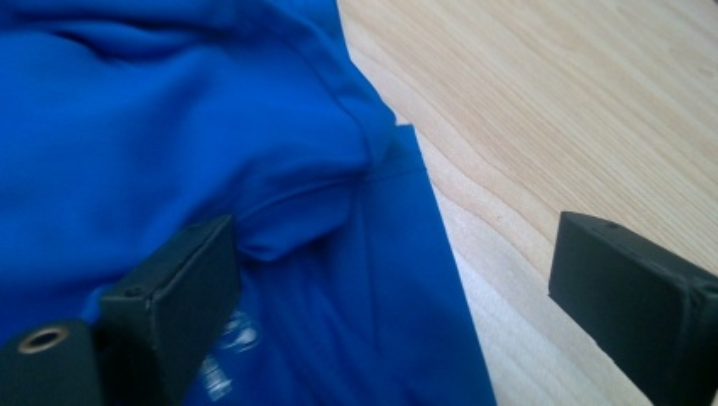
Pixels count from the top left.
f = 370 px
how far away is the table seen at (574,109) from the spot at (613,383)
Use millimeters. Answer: Around 123 mm, point to point.
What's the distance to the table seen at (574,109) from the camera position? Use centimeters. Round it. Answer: 18 cm.
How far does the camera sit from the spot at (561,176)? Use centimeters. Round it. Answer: Estimated at 16 cm.
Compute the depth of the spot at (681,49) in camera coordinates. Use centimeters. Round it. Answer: Around 22 cm.
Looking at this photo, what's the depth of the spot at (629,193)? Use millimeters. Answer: Its depth is about 164 mm.
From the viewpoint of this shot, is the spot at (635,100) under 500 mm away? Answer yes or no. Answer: Yes
